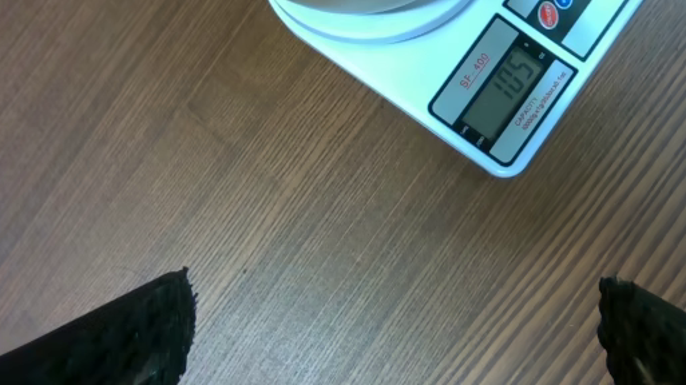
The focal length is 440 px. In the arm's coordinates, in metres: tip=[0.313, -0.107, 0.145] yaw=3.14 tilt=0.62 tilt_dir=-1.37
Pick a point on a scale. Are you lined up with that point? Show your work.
Scale: pixel (480, 56)
Going straight down, the gripper lands at: (444, 245)
Offset right in the image ≈ 0.022 m
Offset up in the image ≈ 0.104 m
Image right, in the arm's axes = (cos(yaw), sin(yaw)) = (cos(3.14), sin(3.14)) = (-1.000, 0.002)
Image up, in the arm's axes = (-sin(yaw), cos(yaw)) = (-0.002, -1.000)
Move = offset right × image right + offset up × image up = 0.022 × (-1.000, 0.002) + 0.104 × (-0.002, -1.000) = (-0.022, -0.104) m
New position = tip + move = (0.313, -0.107) + (-0.022, -0.104) = (0.291, -0.211) m
Distance to move = √((-0.022)² + (-0.104)²) = 0.106 m
Lined up (within 0.02 m)? 0.106 ≥ 0.02, so no
